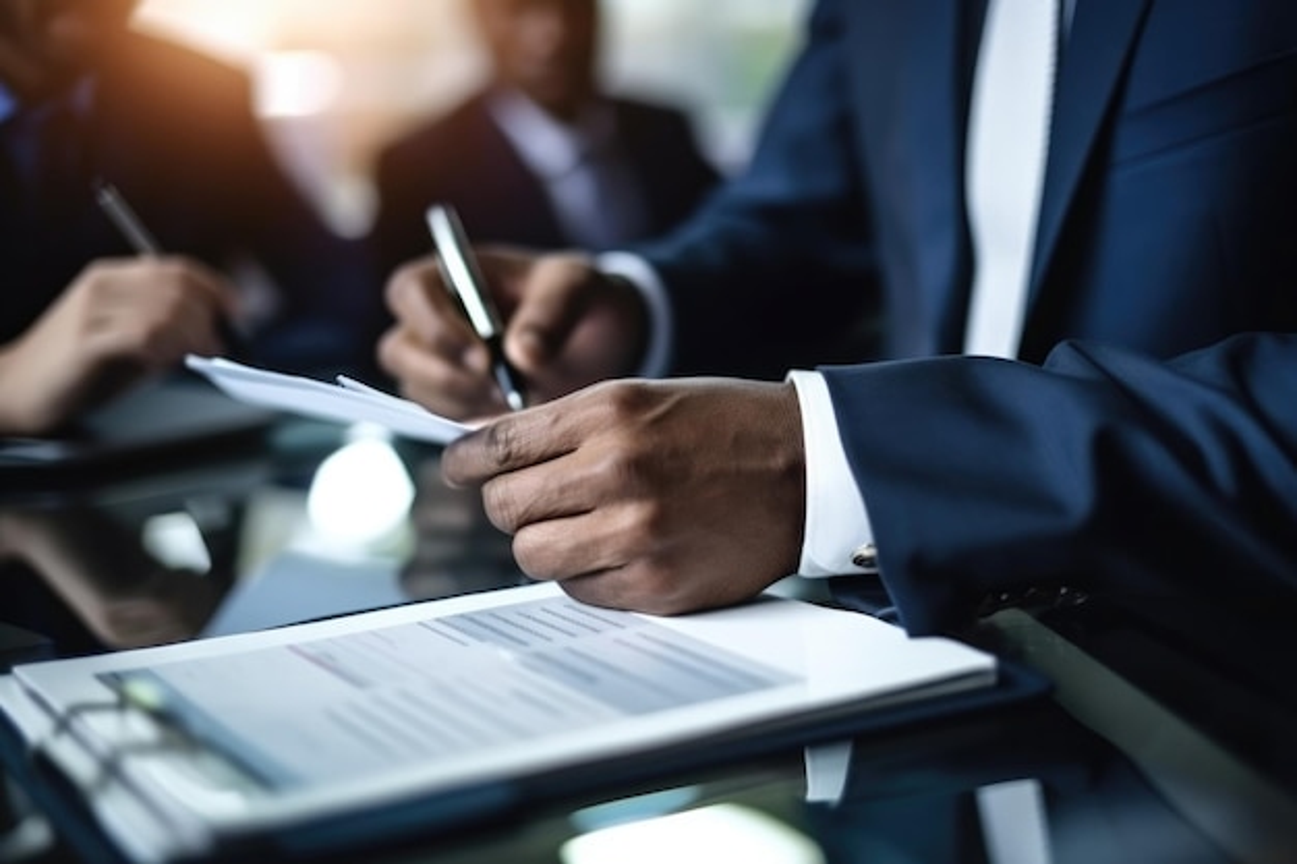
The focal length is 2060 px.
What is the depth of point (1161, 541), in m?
0.650
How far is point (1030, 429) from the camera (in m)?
0.654
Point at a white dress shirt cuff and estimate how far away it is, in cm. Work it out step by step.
Location: (827, 487)
Edge pixels: (813, 373), (840, 574)
Size in pixels = sqrt((840 - 813)^2 + (574 - 373)^2) = 203 px
Actual size: about 6.5 cm
Depth = focal length * actual size / size in pixels = 2060 * 6.5 / 203 = 66.0 cm
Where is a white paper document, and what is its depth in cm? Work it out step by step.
Location: (326, 398)
Edge pixels: (185, 363), (471, 429)
Size in pixels = sqrt((471 - 185)^2 + (429 - 363)^2) = 294 px
Actual size: about 10.0 cm
Depth = focal length * actual size / size in pixels = 2060 * 10.0 / 294 = 70.1 cm
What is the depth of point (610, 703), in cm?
56.9
